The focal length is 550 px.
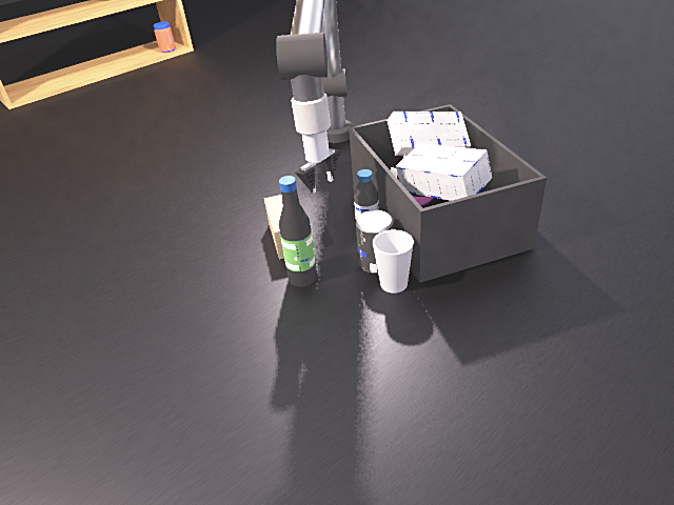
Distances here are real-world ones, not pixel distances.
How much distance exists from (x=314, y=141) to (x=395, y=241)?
0.804 feet

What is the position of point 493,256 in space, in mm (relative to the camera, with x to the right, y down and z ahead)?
(316, 7, 1109)

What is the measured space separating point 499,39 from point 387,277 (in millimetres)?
1512

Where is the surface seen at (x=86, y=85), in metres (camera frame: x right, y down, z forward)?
(-0.970, -0.647, 2.125)

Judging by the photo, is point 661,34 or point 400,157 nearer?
point 400,157

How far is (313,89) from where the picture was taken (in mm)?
951

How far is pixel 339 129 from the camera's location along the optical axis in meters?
1.56

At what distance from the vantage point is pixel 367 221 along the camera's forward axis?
1.07 metres

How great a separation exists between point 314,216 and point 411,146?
0.29 m

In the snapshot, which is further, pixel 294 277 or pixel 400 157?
pixel 400 157

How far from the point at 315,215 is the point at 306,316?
335mm

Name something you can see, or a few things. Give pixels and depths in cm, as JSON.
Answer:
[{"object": "box", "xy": [427, 129], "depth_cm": 119.1}, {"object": "bottle", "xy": [296, 236], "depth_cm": 102.5}, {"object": "can", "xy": [368, 234], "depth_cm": 105.3}, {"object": "cup", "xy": [393, 263], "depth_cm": 100.9}]

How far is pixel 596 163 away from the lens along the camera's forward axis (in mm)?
1373

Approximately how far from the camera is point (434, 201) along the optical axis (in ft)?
4.22

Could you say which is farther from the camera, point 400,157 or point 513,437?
point 400,157

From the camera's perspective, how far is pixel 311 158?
40.53 inches

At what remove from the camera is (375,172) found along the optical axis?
3.824 feet

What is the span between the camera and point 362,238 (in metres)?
1.07
